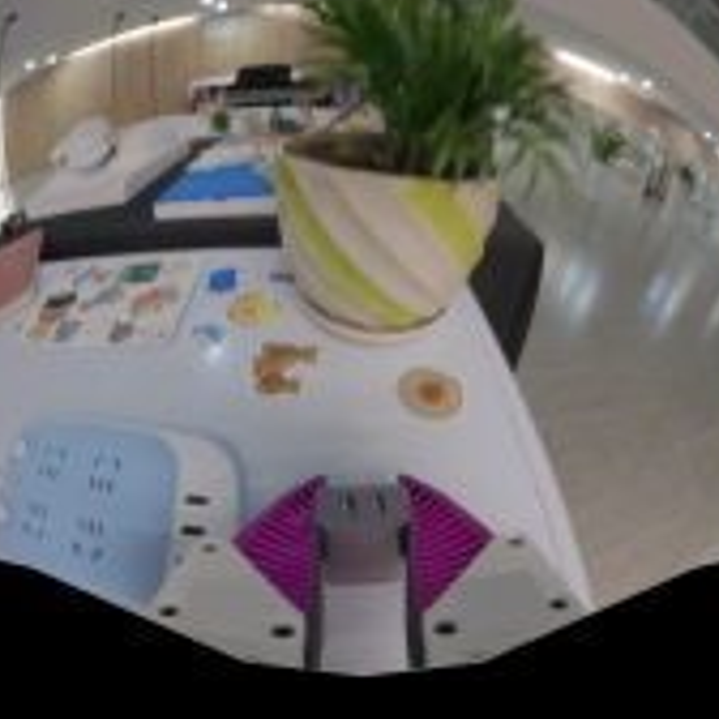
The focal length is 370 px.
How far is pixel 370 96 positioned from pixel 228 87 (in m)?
3.712

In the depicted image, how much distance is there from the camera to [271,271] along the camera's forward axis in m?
0.394

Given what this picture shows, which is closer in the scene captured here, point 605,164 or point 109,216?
point 109,216

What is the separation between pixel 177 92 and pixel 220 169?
5129mm

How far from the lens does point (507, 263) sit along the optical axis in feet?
1.880

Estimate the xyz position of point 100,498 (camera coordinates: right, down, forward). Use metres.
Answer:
(-0.143, 0.080, 0.158)

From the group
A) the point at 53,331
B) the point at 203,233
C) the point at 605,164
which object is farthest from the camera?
the point at 605,164

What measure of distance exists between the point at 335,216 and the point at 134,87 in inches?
236.35

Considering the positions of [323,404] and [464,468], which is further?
[323,404]

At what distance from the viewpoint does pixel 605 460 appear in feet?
3.816

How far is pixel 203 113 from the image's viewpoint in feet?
3.465

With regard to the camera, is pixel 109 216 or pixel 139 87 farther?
pixel 139 87

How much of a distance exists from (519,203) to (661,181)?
5.081m

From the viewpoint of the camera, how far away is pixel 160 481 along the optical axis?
0.180m

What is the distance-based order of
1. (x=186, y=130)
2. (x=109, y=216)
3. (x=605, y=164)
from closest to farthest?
(x=109, y=216), (x=186, y=130), (x=605, y=164)

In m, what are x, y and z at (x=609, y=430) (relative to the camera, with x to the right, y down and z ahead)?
(1.028, 0.308, 1.271)

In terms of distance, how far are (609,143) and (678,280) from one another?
6.977ft

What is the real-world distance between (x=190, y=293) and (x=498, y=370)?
0.309 m

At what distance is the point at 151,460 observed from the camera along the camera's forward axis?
18.7cm

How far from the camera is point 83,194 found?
589 millimetres

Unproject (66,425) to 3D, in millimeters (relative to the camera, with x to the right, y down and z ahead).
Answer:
(-195, 48, 187)

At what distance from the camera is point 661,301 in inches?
83.91

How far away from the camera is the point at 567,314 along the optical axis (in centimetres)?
185.1
